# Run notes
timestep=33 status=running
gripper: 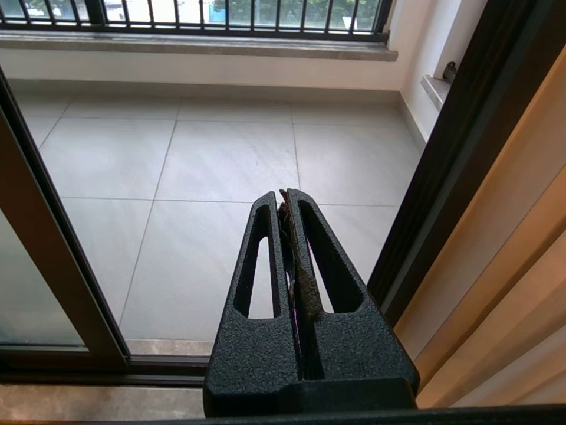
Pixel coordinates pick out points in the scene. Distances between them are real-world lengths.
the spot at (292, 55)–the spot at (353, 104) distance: 43cm
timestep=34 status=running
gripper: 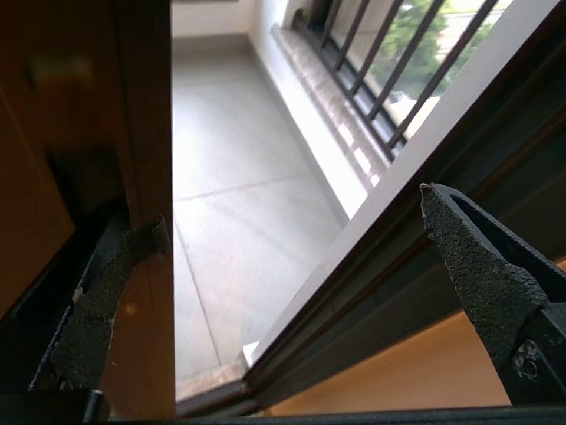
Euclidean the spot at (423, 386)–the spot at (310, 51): 141cm
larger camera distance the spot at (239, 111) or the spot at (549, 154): The spot at (239, 111)
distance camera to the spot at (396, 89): 132cm
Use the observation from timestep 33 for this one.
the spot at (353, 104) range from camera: 204cm
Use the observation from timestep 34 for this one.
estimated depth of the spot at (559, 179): 25cm
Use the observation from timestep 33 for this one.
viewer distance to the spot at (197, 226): 142cm
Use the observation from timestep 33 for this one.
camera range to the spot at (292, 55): 185cm
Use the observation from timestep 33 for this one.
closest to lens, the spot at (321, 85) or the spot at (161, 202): The spot at (161, 202)
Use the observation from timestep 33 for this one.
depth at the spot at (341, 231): 148cm
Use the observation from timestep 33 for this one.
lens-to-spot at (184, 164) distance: 163cm
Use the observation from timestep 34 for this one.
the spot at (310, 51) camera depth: 157cm
